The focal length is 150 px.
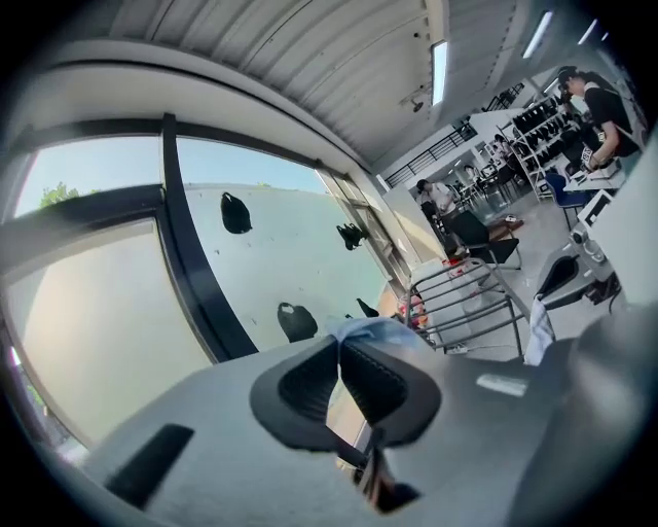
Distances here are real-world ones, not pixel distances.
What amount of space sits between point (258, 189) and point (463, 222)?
2.185 meters

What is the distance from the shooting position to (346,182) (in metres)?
2.535

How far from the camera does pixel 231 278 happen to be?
1.815ft

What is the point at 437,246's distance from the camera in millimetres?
2185

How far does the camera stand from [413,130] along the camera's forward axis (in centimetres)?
251.4

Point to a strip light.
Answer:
(439, 73)

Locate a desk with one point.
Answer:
(598, 182)

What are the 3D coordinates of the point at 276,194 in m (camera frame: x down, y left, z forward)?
(-0.458, 0.399, 0.995)

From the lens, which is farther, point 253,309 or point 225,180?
point 225,180

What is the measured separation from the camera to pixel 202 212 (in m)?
0.554

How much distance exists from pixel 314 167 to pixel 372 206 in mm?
1197

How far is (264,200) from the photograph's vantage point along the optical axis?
34.85 inches

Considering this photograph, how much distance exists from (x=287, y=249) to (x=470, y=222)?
211.5cm

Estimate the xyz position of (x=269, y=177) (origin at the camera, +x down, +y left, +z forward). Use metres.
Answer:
(-0.618, 0.476, 1.036)

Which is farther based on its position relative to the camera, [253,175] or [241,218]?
[253,175]

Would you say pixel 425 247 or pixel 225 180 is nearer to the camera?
pixel 225 180

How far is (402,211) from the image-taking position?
2301mm

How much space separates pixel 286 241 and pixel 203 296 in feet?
1.817

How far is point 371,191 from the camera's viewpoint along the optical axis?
2.432 meters
